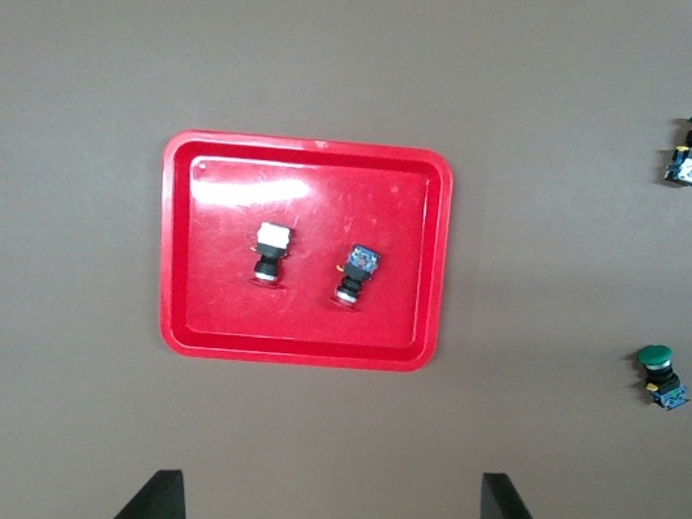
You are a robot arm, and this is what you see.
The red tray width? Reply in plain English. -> Approximately 0.333 metres.
